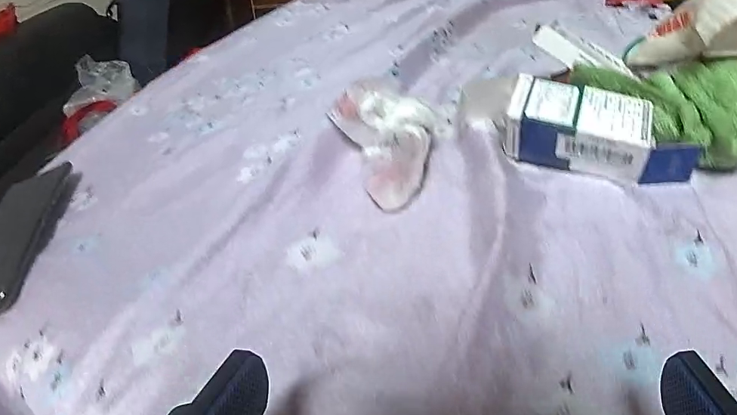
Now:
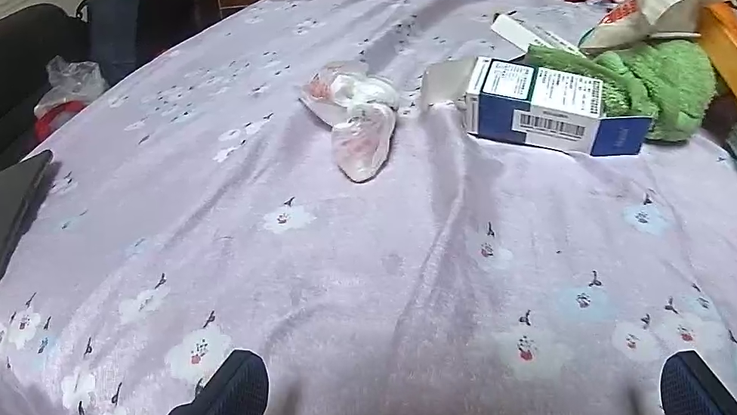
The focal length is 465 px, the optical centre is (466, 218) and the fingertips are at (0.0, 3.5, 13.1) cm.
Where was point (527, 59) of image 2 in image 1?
[572, 76]
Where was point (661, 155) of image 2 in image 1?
[711, 184]
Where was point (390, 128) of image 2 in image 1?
[424, 152]
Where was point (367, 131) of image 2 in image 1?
[399, 157]
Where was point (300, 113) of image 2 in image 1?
[329, 131]
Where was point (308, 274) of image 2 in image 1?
[332, 319]
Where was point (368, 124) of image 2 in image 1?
[400, 150]
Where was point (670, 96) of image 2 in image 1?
[723, 121]
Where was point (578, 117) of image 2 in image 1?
[626, 145]
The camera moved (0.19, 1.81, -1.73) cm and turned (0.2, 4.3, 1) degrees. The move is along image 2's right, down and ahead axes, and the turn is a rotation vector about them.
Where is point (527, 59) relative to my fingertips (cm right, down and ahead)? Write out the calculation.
In image 1: (572, 76)
Lens distortion: too large to triangulate
Depth by eye ≈ 27.3 cm
Right of the camera ≈ 3.8 cm
Down from the camera ≈ -9.8 cm
Offset = (right, down, depth) − fingertips = (3.8, -9.8, 27.3) − (0.0, 3.5, 13.1) = (3.8, -13.3, 14.2) cm
Would closing now pinch that exact spot? no
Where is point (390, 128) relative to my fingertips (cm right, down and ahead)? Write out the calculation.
In image 1: (424, 152)
Lens distortion: too large to triangulate
Depth by eye ≈ 26.0 cm
Right of the camera = (x − centre x) × depth ÷ focal length = (390 − 466) × 26.0 ÷ 465 = -4.2 cm
Down from the camera = (y − centre y) × depth ÷ focal length = (128 − 218) × 26.0 ÷ 465 = -5.0 cm
Offset = (right, down, depth) − fingertips = (-4.2, -5.0, 26.0) − (0.0, 3.5, 13.1) = (-4.2, -8.5, 12.9) cm
Would closing now pinch that exact spot? no
